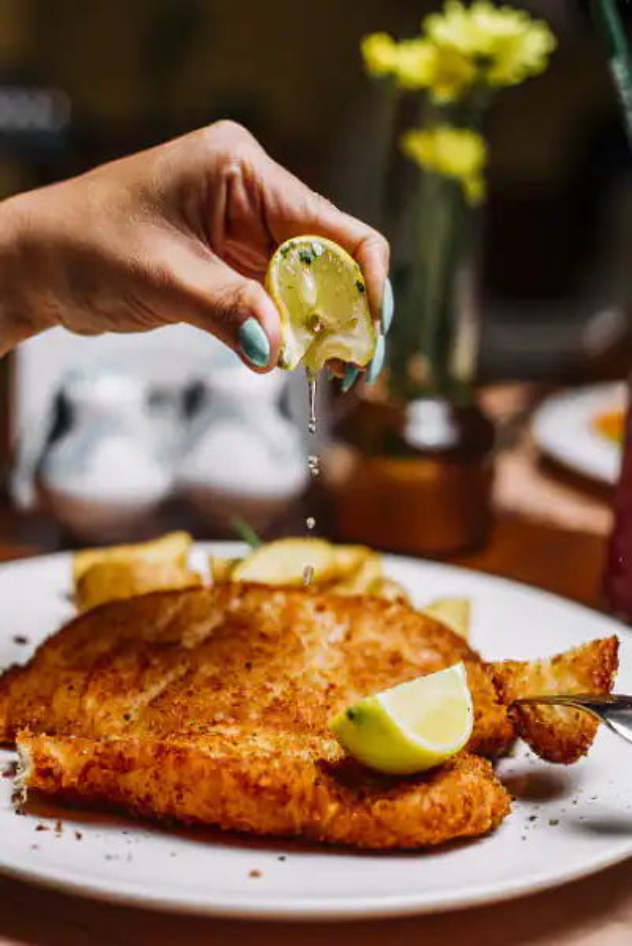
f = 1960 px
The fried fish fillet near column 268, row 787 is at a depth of 677 mm.
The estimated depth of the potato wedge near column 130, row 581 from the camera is 881 mm.
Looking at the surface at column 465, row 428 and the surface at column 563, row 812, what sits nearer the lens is the surface at column 563, row 812.
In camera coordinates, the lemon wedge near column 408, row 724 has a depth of 673 mm.
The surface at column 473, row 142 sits 1042 mm from the camera.
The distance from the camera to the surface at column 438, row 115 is 1043 mm.
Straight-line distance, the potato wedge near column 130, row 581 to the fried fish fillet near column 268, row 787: 223 mm.
